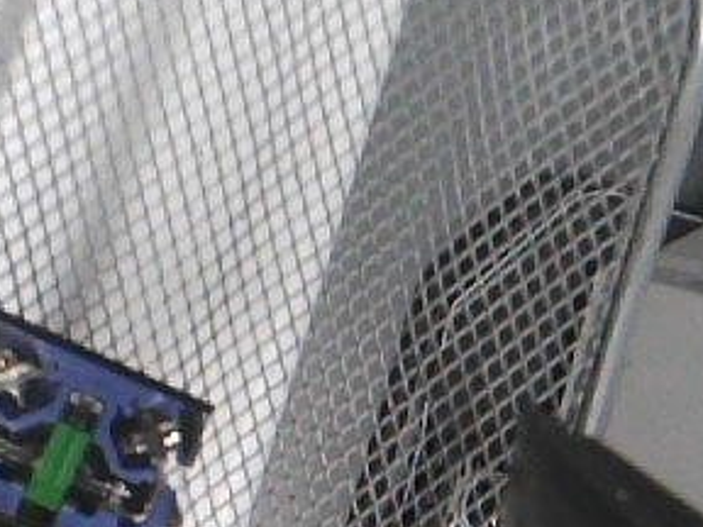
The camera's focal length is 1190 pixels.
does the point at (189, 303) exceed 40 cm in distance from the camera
no
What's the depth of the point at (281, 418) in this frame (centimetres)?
28.7 cm.
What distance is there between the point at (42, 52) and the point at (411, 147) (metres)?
Around 0.092 m, point to point.
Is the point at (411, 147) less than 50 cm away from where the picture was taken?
yes
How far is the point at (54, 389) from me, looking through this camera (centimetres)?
About 16.4 cm.
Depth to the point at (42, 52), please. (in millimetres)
Maybe 276 mm.
